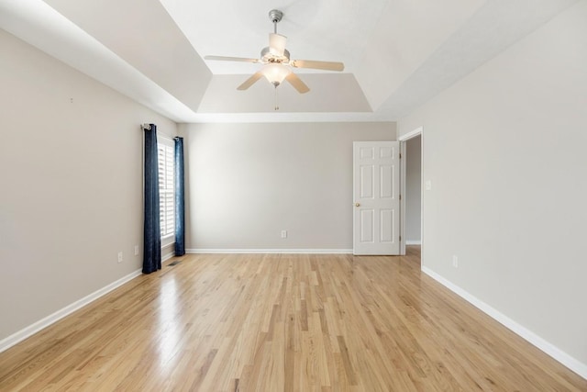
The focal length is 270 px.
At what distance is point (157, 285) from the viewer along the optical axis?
11.7 ft

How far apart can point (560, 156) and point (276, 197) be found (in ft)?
13.1

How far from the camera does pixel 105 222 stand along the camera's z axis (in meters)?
3.29

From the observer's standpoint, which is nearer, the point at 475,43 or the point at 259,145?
the point at 475,43

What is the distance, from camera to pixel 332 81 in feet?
13.8

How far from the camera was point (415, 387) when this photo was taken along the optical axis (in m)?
1.70

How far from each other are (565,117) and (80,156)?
4436 millimetres

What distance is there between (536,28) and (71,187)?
4507mm

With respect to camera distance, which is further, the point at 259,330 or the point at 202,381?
the point at 259,330

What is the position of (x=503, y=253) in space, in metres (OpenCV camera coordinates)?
(2.01, 0.55, 2.54)

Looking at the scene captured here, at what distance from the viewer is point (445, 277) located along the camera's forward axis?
3518 millimetres

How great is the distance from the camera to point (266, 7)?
8.87ft

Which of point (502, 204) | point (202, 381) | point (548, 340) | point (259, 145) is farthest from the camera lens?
point (259, 145)

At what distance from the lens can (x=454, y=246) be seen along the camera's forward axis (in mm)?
3332

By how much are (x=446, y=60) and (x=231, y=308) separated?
11.1 ft

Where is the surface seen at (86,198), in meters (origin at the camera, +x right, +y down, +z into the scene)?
(-2.33, 0.03, 2.99)

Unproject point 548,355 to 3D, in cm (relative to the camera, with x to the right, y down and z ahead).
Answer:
(195, 122, 204)

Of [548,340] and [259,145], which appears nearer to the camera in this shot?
[548,340]

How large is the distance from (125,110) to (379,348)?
410 centimetres

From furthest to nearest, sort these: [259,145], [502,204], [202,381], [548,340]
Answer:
[259,145] → [502,204] → [548,340] → [202,381]

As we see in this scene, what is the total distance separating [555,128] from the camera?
2.04 meters

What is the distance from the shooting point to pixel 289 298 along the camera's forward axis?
3.07m

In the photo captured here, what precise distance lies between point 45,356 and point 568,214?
161 inches
